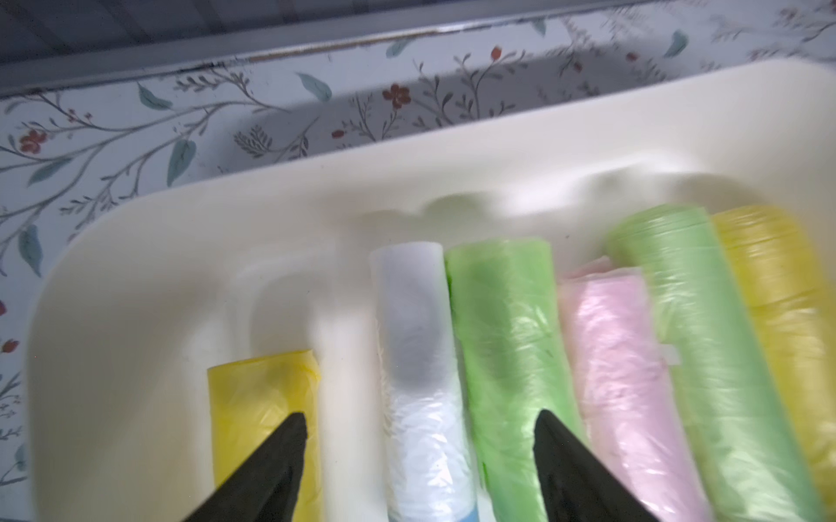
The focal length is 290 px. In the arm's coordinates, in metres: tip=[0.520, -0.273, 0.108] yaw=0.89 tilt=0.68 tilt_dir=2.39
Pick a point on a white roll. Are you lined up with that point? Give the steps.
White roll: pixel (416, 344)
Going straight down, the gripper lands at: (412, 399)
Gap right in the image ≈ 0.001 m
Gap up in the image ≈ 0.023 m
Image right, in the arm's axes = (cos(yaw), sin(yaw)) = (cos(0.89), sin(0.89)) = (0.629, 0.777)
Image up, in the arm's axes = (-sin(yaw), cos(yaw)) = (-0.777, 0.629)
Move = gap right · image right + gap up · image up = 0.001 · (0.629, 0.777) + 0.023 · (-0.777, 0.629) = (-0.017, 0.015) m
New position = tip + move = (0.520, -0.273) + (-0.017, 0.015) = (0.503, -0.258) m
Length of the move = √((-0.017)² + 0.015²) = 0.023 m
Lined up (within 0.02 m)? 0.023 ≥ 0.02, so no
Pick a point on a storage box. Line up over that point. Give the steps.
Storage box: pixel (135, 279)
Going straight down, the gripper lands at: (412, 399)
Gap right in the image ≈ -0.126 m
Gap up in the image ≈ 0.049 m
Image right, in the arm's axes = (cos(yaw), sin(yaw)) = (cos(0.89), sin(0.89)) = (0.629, 0.777)
Image up, in the arm's axes = (-sin(yaw), cos(yaw)) = (-0.777, 0.629)
Move = gap right · image right + gap up · image up = -0.126 · (0.629, 0.777) + 0.049 · (-0.777, 0.629) = (-0.117, -0.067) m
New position = tip + move = (0.520, -0.273) + (-0.117, -0.067) = (0.403, -0.340) m
Length of the move = √((-0.117)² + (-0.067)²) = 0.135 m
Lined up to begin with (within 0.02 m)? 0.135 ≥ 0.02, so no
